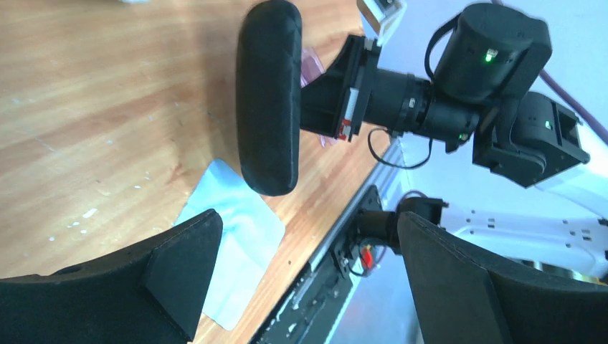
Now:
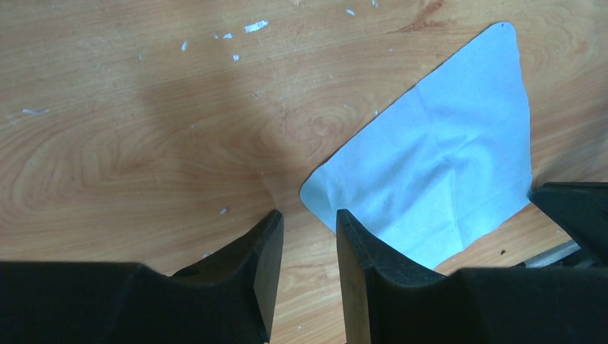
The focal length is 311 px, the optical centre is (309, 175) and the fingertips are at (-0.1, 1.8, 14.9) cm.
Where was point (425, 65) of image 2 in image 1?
[187, 192]
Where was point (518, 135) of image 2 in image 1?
[255, 201]
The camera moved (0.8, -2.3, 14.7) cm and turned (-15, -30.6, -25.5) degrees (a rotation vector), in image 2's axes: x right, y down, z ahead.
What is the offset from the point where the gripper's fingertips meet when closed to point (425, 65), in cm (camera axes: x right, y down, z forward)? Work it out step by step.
Match in image 1: (187, 192)
Lens distortion: too large to triangulate
Depth ~ 14.4 cm
Right of the camera = (x - centre x) * depth / focal length = (425 - 309) * 14.4 / 311 = 5.4 cm
Down from the camera = (y - centre y) * depth / focal length = (65 - 175) * 14.4 / 311 = -5.1 cm
Offset = (right, down, depth) - fingertips = (5.4, -5.1, 14.4) - (-0.1, 1.8, 14.9) = (5.5, -6.9, -0.5) cm
Between the fingers? no
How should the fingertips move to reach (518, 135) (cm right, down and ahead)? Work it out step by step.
Match in image 1: (255, 201)
Lens distortion: small
Without the rotation = (255, 201) rotated by (15, 30.6, 25.5) degrees = (435, 130)
Shift in x = 435 - 518 = -83 px
Pixels from centre = 435 - 309 = 126 px
Depth = (focal length * move right - pixels from centre * move ahead) / shift = (311 * 0.8 - 126 * 14.7) / (-83) = (248.8 - 1852.2) / (-83) = -1603.4 / (-83) = 19.3 cm
Right of the camera = (x - centre x) * depth / focal length = (518 - 309) * 19.3 / 311 = 13.0 cm
Down from the camera = (y - centre y) * depth / focal length = (135 - 175) * 19.3 / 311 = -2.5 cm
Offset = (right, down, depth) - fingertips = (13.0, -2.5, 19.3) - (-0.1, 1.8, 14.9) = (13.1, -4.3, 4.4) cm
Between the fingers? no
